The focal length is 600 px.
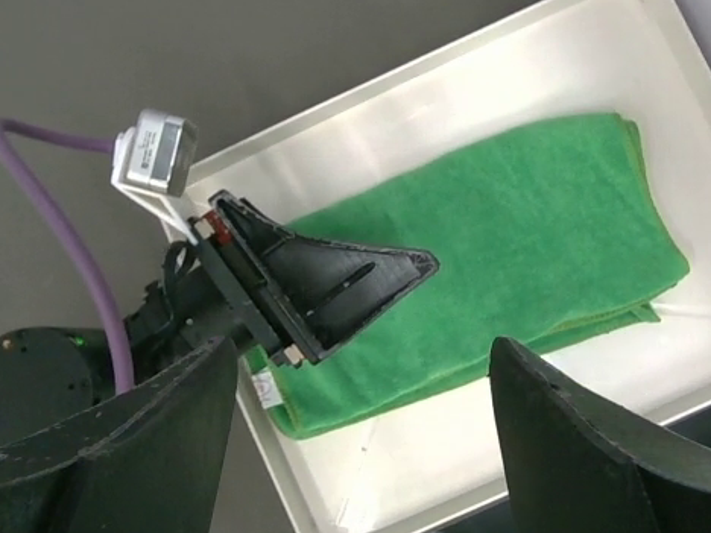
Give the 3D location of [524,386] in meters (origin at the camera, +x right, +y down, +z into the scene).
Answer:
(0.033, 0.023, 0.114)

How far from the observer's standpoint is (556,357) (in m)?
0.418

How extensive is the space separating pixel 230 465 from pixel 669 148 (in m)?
0.401

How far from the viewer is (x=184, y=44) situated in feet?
1.546

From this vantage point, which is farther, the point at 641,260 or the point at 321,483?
the point at 321,483

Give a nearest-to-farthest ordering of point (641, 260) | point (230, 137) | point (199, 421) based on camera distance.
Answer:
point (199, 421), point (641, 260), point (230, 137)

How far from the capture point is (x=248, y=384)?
0.428 meters

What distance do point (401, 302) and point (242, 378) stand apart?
125 millimetres

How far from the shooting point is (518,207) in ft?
1.338

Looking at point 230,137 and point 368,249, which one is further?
point 230,137

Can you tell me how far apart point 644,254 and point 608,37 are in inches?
6.42

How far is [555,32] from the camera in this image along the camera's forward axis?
430 mm

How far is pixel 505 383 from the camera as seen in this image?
0.130 meters

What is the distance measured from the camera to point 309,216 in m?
0.431

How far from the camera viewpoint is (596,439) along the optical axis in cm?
8.3

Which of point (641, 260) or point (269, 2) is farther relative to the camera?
point (269, 2)

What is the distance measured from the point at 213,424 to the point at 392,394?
296mm

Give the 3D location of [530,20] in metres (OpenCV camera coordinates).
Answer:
(0.128, -0.180, 0.428)

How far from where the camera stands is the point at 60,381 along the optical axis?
259 mm

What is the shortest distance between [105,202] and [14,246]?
0.083 metres

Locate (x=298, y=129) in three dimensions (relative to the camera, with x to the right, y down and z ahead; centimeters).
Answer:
(-4.1, -10.0, 43.7)

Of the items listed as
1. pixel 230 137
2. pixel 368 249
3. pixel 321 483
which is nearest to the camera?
pixel 368 249

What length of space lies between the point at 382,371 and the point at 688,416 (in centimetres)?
23.2
